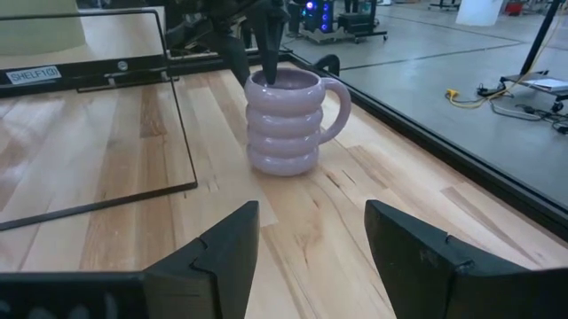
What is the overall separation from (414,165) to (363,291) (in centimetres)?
19.6

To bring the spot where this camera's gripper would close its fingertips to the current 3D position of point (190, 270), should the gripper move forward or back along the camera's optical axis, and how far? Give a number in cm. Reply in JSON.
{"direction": "back", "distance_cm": 5.2}

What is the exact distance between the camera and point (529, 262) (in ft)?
0.79

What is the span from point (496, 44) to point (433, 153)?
5.06 m

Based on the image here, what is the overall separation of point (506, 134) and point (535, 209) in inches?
90.65

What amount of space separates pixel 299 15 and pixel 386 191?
486.8 cm

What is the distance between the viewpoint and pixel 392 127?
44.0 cm

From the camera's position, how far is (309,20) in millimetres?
4397

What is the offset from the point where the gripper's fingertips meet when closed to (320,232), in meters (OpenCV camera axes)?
(0.024, 0.049, 0.162)

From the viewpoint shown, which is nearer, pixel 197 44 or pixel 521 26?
pixel 197 44

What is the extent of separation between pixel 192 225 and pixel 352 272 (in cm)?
15.6

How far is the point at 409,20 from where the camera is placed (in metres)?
5.34

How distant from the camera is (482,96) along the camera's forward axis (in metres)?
2.71

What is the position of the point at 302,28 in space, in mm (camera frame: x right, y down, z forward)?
(285, -2111, 4592)

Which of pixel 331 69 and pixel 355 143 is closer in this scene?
pixel 355 143

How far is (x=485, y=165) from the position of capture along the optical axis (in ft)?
1.09

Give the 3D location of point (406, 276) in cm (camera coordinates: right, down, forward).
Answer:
(3.2, 3.1, 7.6)

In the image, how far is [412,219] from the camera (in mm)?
86

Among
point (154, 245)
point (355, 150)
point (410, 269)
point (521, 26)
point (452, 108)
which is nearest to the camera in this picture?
point (410, 269)

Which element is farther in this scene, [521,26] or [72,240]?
[521,26]

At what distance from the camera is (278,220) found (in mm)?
285

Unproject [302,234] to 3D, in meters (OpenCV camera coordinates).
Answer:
(0.017, 0.069, 0.270)

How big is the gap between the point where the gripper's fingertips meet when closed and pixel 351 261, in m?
0.16

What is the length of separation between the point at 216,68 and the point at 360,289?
0.62 metres

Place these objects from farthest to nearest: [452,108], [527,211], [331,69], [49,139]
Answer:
[452,108] → [331,69] → [49,139] → [527,211]

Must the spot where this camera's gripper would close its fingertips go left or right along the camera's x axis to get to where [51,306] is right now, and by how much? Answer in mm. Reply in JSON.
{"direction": "left", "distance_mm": 40}

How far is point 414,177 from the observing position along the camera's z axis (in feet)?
1.11
